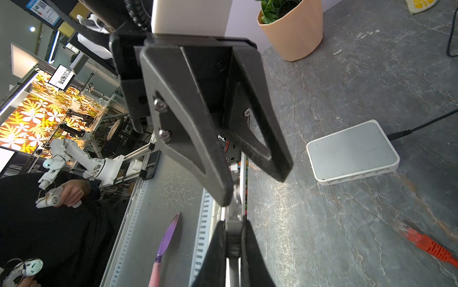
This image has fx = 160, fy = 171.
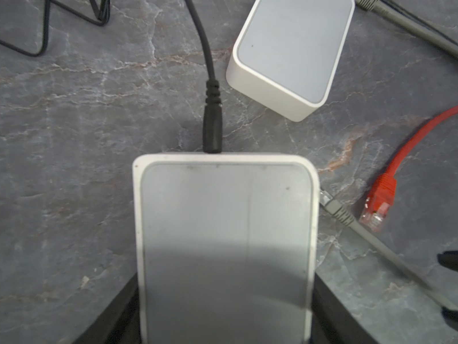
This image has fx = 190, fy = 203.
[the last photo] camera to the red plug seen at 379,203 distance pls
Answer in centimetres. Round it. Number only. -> 14
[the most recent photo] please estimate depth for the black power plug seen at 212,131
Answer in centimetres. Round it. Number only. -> 8
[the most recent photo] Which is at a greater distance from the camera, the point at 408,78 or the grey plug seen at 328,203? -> point at 408,78
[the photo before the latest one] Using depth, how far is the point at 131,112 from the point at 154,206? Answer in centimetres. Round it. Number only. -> 52
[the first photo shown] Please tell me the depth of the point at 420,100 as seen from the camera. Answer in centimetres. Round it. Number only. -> 24
